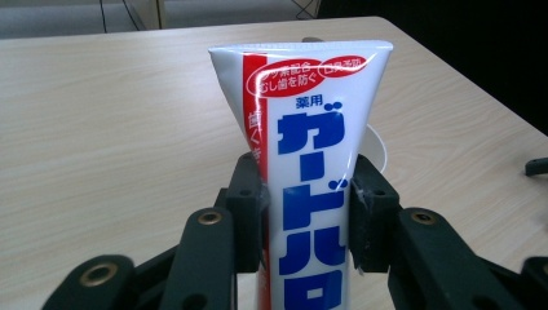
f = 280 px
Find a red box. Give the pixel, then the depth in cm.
I can't answer that: there isn't a red box in the photo.
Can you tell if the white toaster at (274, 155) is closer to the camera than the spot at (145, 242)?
No white toaster in view, so I can't say.
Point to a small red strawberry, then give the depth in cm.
I don't see a small red strawberry.
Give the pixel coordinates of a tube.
(309, 175)
